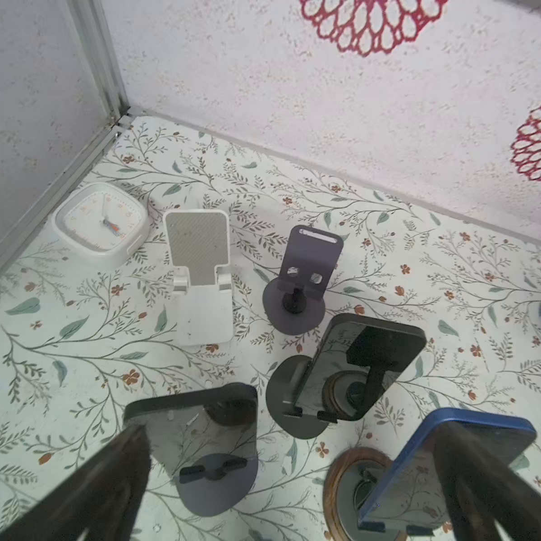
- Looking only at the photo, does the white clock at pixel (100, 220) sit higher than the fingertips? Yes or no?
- Yes.
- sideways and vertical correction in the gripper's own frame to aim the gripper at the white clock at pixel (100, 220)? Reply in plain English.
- To center the white clock at pixel (100, 220) on the tool axis, the gripper moves 25.2 centimetres to the left and 3.5 centimetres down.
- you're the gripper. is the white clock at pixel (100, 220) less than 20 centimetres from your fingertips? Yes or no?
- no
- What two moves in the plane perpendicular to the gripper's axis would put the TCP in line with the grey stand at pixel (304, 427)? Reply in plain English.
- Aligning the claw with the grey stand at pixel (304, 427) in the end effector's frame takes 0.5 centimetres to the right and 21.4 centimetres down.
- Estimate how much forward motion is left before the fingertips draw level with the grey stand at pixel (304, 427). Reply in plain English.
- The along-axis distance from the fingertips to the grey stand at pixel (304, 427) works out to 16.5 centimetres.
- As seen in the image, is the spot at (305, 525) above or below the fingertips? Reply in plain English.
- In the image, the spot at (305, 525) is below the fingertips.
